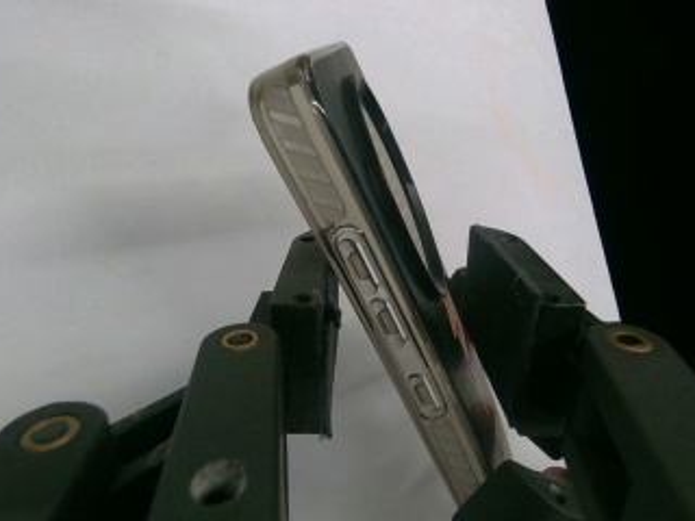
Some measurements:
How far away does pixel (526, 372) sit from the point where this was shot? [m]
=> 0.085 metres
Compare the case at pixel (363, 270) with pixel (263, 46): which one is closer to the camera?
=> the case at pixel (363, 270)
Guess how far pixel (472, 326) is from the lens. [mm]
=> 118 millimetres
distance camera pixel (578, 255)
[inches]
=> 16.2 inches
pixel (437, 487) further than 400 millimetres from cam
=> no
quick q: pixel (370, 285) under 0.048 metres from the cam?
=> no
